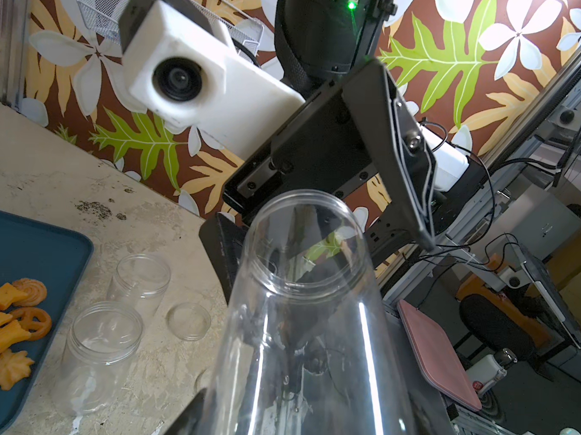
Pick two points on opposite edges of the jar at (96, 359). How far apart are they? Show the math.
Actual size ≈ 13.4 cm
Edge pixels: (76, 415), (117, 302)
Size in the image = √((117 − 76)² + (415 − 302)²) = 120 px
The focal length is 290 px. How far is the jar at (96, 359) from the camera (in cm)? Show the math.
Depth = focal length × actual size ÷ size in the image = 290 × 13.4 ÷ 120 = 32.4 cm
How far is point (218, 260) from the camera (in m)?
0.159
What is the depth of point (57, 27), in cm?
61.4
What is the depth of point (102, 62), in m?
0.639
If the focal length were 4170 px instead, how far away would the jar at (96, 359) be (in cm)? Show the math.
Depth = focal length × actual size ÷ size in the image = 4170 × 13.4 ÷ 120 = 465.6 cm
